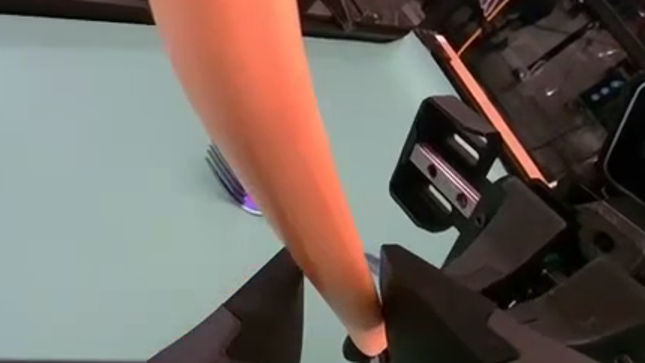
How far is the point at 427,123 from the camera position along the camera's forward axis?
20.6 cm

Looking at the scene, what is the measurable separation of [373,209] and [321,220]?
0.357 metres

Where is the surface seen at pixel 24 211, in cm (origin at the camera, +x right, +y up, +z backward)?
(-15.4, -1.5, -24.0)

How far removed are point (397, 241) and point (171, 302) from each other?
22.1cm

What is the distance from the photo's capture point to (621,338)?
0.134 m

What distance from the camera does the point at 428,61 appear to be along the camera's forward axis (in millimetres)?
634

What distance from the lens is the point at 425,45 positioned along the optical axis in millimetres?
665

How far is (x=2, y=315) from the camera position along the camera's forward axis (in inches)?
8.24

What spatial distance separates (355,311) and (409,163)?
0.132 m

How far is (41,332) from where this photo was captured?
0.710ft

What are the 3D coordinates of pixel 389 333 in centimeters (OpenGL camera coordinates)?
(1.3, -3.0, -9.7)

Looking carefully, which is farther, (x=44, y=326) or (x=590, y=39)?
(x=590, y=39)

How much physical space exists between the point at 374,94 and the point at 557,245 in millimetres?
402

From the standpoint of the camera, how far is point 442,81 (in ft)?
2.058

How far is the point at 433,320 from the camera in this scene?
0.075m

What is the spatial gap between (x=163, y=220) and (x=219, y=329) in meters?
0.239

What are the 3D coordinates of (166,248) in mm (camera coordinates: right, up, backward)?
(-92, -40, -281)

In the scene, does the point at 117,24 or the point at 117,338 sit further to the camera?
the point at 117,24

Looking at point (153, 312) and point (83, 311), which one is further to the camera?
point (153, 312)

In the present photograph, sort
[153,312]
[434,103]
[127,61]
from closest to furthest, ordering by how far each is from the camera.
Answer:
[434,103], [153,312], [127,61]

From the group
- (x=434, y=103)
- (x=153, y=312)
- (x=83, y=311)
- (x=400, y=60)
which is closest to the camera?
(x=434, y=103)

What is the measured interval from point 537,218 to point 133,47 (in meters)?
0.305

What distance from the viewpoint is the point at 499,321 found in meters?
0.072
